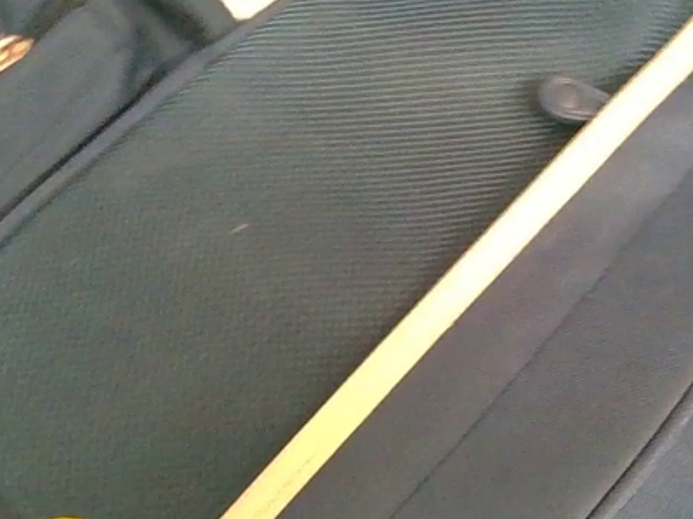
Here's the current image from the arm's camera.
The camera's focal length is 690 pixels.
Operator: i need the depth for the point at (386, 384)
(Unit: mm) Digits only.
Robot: 160
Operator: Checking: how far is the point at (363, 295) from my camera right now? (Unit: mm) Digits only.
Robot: 172
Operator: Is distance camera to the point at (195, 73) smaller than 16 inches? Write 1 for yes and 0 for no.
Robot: 1
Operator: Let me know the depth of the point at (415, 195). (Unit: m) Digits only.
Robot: 0.182
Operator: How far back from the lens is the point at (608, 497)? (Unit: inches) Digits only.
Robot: 6.0
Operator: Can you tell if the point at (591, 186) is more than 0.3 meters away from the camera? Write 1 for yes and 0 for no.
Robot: 0
